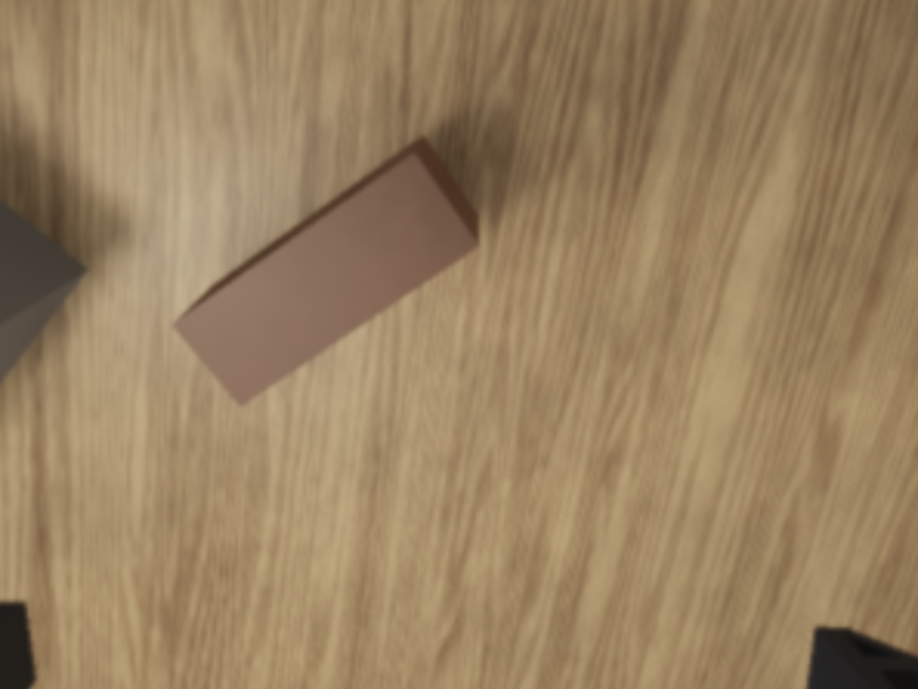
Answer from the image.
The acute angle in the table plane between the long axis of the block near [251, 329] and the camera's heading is 52°.
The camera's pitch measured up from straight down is 18°.
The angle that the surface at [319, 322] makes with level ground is 0°.
